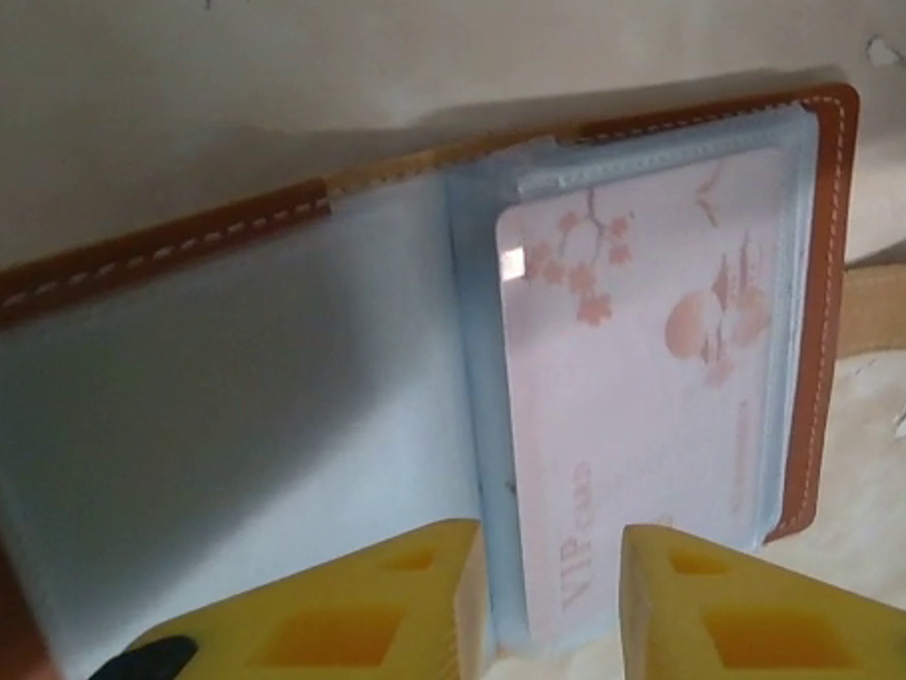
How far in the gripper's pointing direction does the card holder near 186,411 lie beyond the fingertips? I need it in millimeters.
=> 13
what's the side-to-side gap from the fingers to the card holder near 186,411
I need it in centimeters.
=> 4.7 to the left
